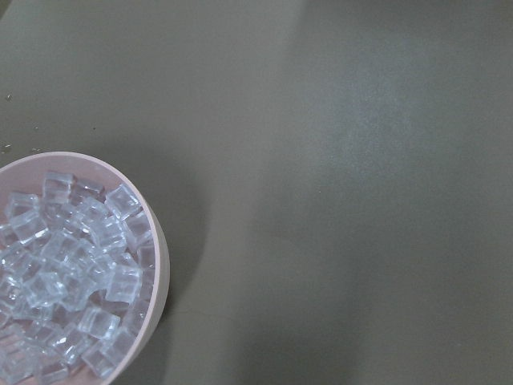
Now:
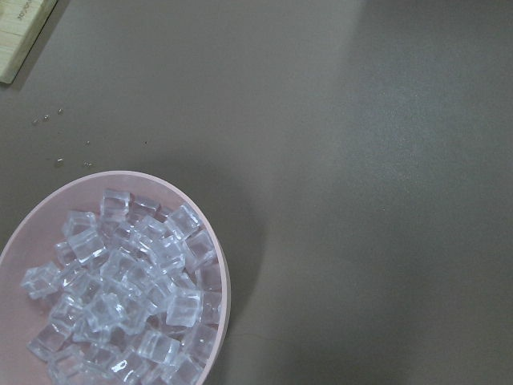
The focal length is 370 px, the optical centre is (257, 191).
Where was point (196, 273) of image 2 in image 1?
[138, 252]
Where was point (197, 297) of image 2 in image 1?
[136, 274]
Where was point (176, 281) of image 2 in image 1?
[117, 259]
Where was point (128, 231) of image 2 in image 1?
[71, 212]
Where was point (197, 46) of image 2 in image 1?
[147, 35]
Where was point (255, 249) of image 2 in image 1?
[199, 231]
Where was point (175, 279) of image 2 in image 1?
[116, 258]
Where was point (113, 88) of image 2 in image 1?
[63, 75]
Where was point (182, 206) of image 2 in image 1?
[121, 186]
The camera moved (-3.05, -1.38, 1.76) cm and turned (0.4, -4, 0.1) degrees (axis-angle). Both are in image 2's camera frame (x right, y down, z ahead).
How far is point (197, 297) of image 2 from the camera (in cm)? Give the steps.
Same point in image 1: (136, 274)
Lens distortion: small
Corrected for the turn = (136, 274) rotated by (-0.4, 4, -0.1) degrees = (164, 275)
Disparity in x = 164 - 197 = -33 px
Pixels from centre = 164 - 257 = -93 px
Depth = (focal length · move right - pixels from centre · move ahead) / disparity = (370 · (-3.05) - (-93) · 1.76) / (-33) = (-1128.5 - (-163.68)) / (-33) = -964.82 / (-33) = 29.2 cm
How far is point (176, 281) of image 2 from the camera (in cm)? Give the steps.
Same point in image 1: (117, 259)
Lens distortion: small
Corrected for the turn = (117, 259) rotated by (-0.4, 4, -0.1) degrees = (146, 260)
Disparity in x = 146 - 176 = -30 px
Pixels from centre = 146 - 257 = -111 px
Depth = (focal length · move right - pixels from centre · move ahead) / disparity = (370 · (-3.05) - (-111) · 1.76) / (-30) = (-1128.5 - (-195.36)) / (-30) = -933.14 / (-30) = 31.1 cm
